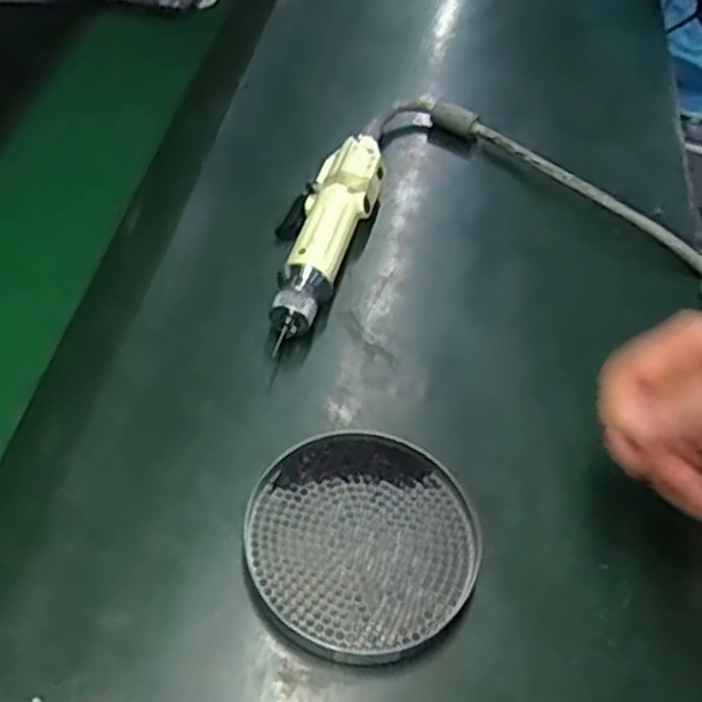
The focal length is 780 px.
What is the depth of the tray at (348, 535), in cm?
39.5
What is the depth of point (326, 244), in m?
0.506
